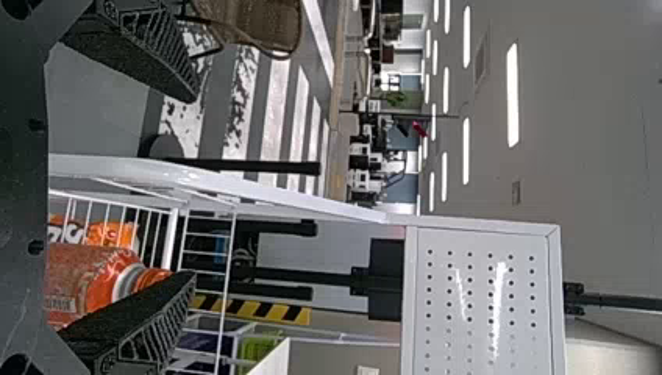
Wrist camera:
1. Quick one: depth of the spot at (203, 110), in feet? No need to be exact.
7 feet.
2. Need depth of the spot at (130, 289) from the camera. Answer in feet. No need to be exact.
1 foot.
3. closest to cam between the spot at (114, 296) and the spot at (274, 310)?
The spot at (114, 296).
